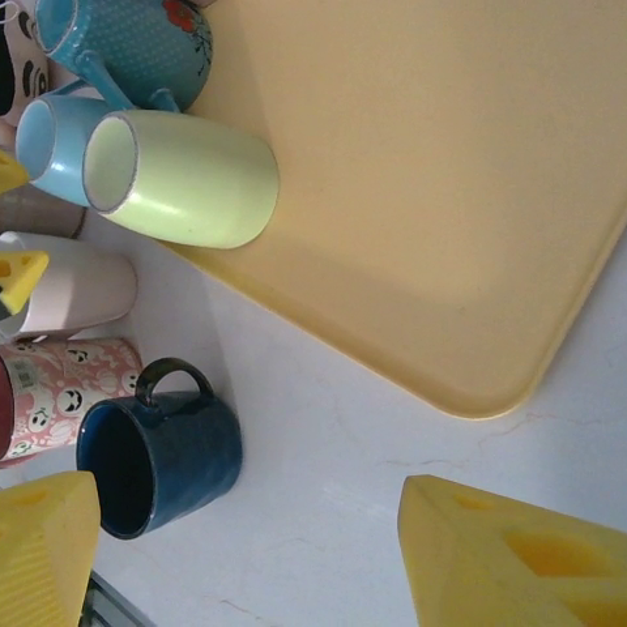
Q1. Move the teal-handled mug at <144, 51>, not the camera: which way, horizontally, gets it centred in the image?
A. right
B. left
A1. A. right

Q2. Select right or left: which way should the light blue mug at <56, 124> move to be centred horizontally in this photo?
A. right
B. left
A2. A. right

